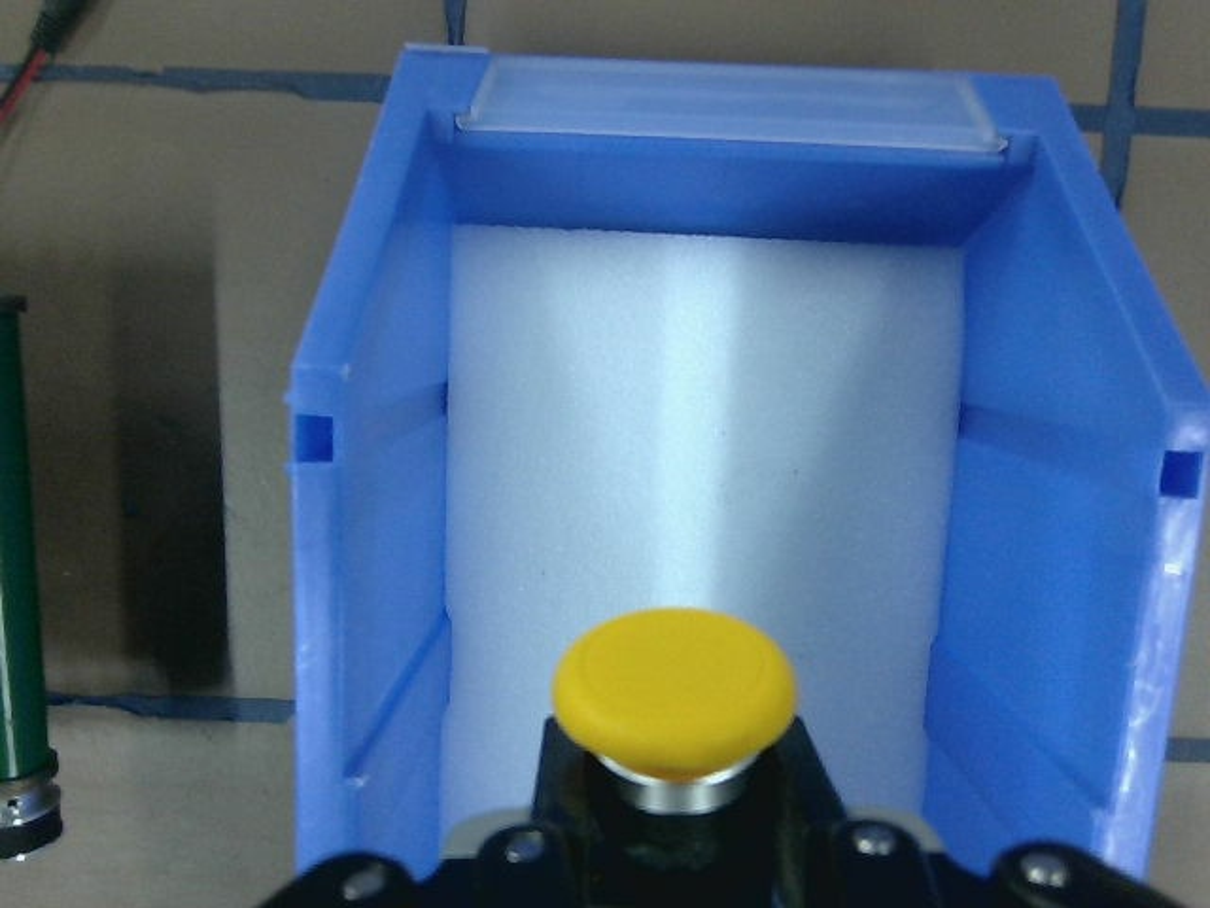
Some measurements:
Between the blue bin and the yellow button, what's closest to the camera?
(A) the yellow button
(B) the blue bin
(A) the yellow button
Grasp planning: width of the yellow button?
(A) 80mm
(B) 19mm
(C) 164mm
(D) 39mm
(D) 39mm
